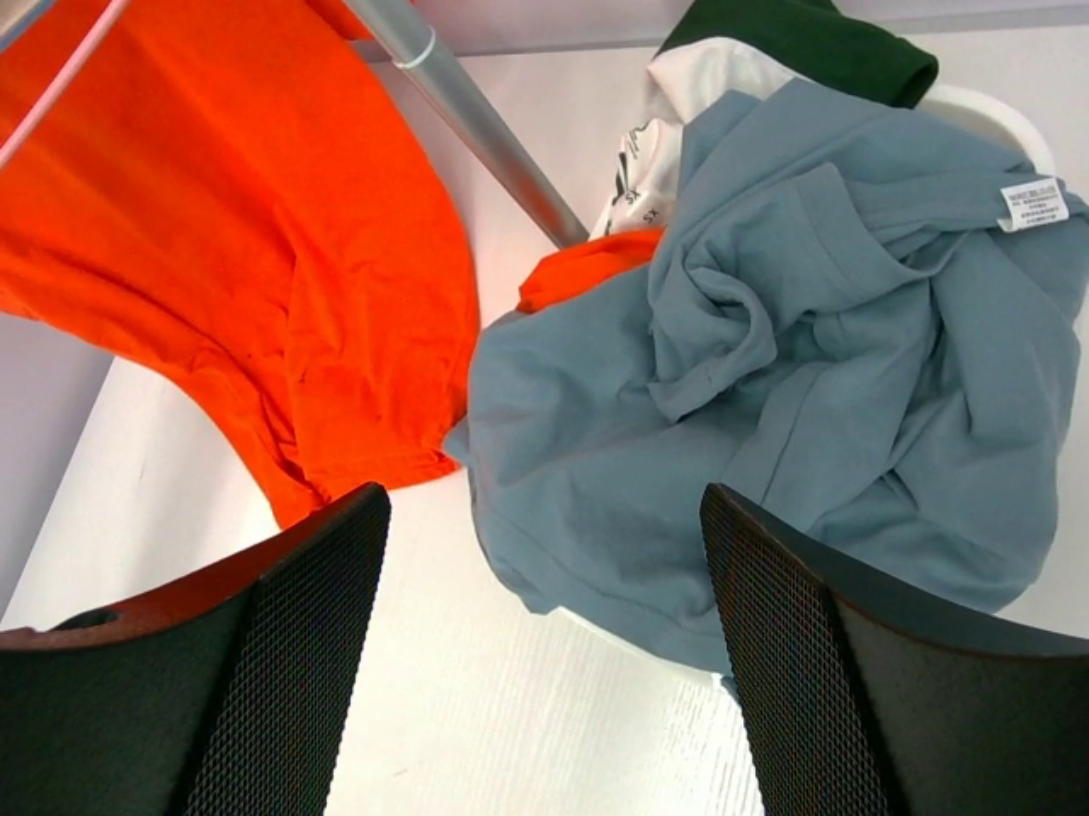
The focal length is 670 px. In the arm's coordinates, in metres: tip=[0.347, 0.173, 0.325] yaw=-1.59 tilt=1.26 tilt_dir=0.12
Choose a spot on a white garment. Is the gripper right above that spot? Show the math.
White garment: pixel (693, 75)
Going straight down, the gripper lands at: (750, 588)
Error right in the picture ≈ 0.017 m, ignoring height (the point only appears left of the landing spot because of the viewpoint)
Error up in the picture ≈ 0.276 m
Picture right, in the arm's axes = (cos(yaw), sin(yaw)) = (cos(-1.59), sin(-1.59)) = (-0.019, -1.000)
Picture up, in the arm's axes = (-sin(yaw), cos(yaw)) = (1.000, -0.019)
Move = error right * picture right + error up * picture up = 0.017 * (-0.019, -1.000) + 0.276 * (1.000, -0.019) = (0.276, -0.022) m
New position = tip + move = (0.347, 0.173) + (0.276, -0.022) = (0.623, 0.151) m
Length of the move = sqrt(0.276^2 + (-0.022)^2) = 0.277 m
Lined up (within 0.02 m)? 0.277 >= 0.02, so no
